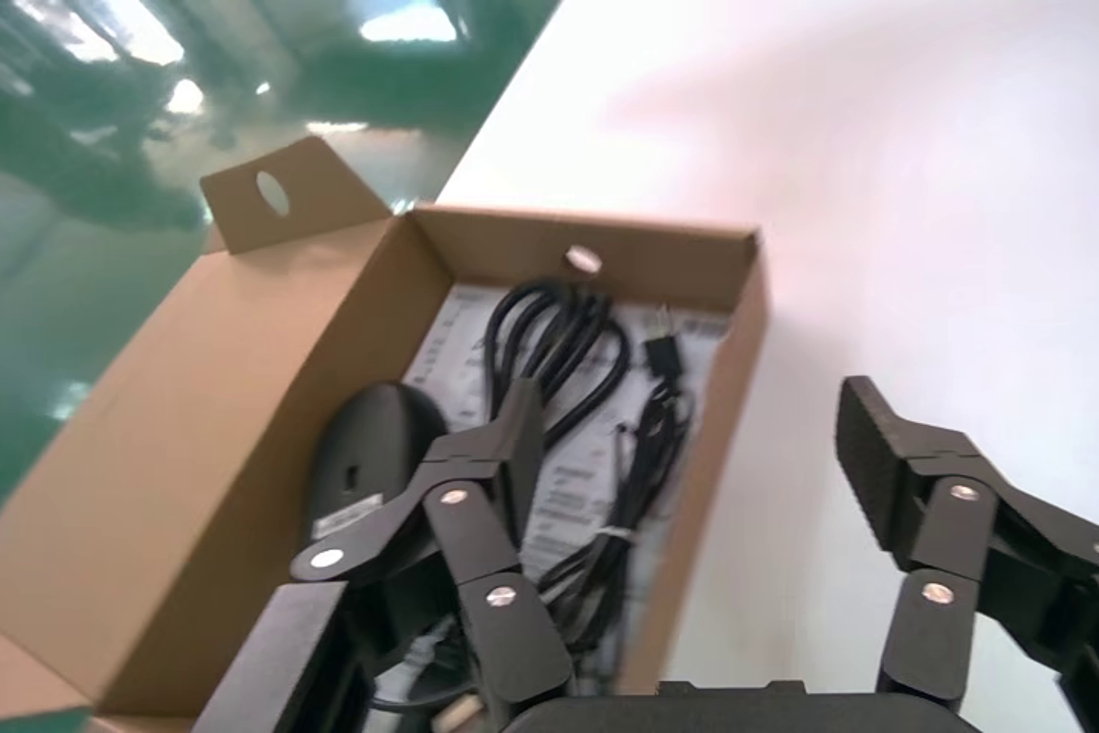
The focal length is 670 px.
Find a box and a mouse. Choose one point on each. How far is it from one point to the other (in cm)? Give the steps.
Box: at (179, 458), depth ~ 30.1 cm
Mouse: at (370, 443), depth ~ 27.8 cm
Difference in the image plane ~ 9.8 cm
Depth difference = 30.1 - 27.8 = 2.3 cm
Distance = sqrt(difference in the image plane**2 + depth difference**2) = sqrt(9.8**2 + 2.3**2) = 10.1 cm
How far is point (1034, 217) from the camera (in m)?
0.305
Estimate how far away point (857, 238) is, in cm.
32.3
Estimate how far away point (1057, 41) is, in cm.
36.6
